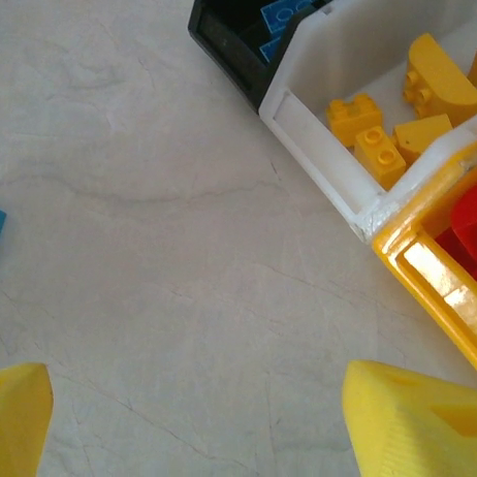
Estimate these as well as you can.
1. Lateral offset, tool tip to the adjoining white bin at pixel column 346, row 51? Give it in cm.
Right by 9.8 centimeters
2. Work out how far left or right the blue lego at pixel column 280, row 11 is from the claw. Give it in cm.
Right by 7.0 centimeters
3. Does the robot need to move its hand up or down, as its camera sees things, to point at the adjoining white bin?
Up
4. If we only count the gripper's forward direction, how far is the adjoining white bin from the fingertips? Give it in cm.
21.6 centimeters
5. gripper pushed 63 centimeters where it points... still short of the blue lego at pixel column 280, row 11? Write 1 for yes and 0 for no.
0
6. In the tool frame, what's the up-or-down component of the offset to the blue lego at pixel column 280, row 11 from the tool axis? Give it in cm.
Up by 8.7 centimeters
